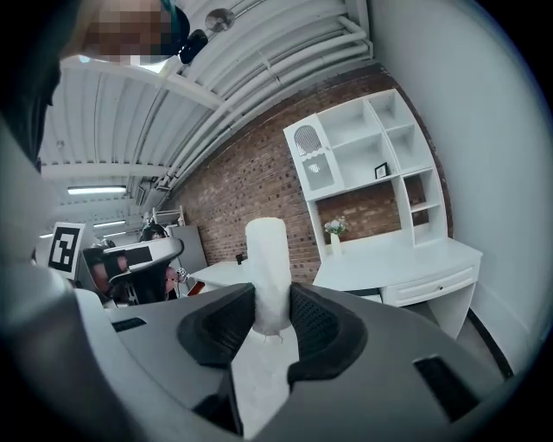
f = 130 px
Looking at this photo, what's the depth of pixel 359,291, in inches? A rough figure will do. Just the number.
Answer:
25
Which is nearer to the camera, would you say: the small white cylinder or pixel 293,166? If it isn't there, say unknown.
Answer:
small white cylinder
